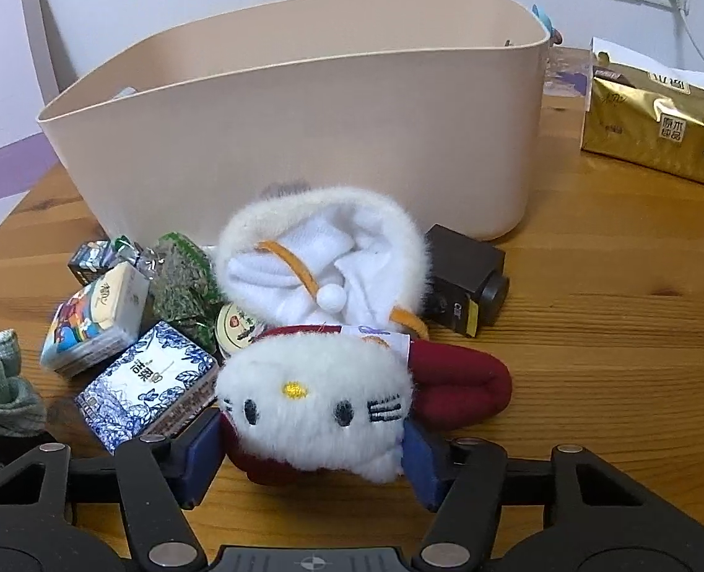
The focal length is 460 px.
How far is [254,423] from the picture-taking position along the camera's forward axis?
12.6 cm

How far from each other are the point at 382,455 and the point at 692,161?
329mm

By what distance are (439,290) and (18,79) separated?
0.723 m

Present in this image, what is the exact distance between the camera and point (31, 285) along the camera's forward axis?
0.984 feet

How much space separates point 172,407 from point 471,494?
0.151 meters

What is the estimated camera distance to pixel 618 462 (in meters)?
0.159

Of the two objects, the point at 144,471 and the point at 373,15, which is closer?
the point at 144,471

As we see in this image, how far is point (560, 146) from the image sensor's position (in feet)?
1.101

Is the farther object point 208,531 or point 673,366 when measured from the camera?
point 673,366

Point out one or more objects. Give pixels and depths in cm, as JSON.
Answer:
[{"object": "white plush cat", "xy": [317, 405], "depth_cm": 12.3}, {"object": "white fluffy hood", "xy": [323, 262], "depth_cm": 19.9}, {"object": "black cube", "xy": [465, 281], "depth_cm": 19.9}]

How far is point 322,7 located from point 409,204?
21.9 centimetres

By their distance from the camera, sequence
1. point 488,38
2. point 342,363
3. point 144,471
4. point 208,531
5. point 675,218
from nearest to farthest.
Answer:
1. point 144,471
2. point 342,363
3. point 208,531
4. point 675,218
5. point 488,38

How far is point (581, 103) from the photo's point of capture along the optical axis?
0.395 meters

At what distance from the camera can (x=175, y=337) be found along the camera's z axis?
209 millimetres

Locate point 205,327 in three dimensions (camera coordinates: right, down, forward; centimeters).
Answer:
(-7.1, 2.0, 21.7)

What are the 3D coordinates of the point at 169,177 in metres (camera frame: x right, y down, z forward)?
(-0.097, -0.059, 0.230)

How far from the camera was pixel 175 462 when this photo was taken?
93 millimetres

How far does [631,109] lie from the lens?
27.9 cm
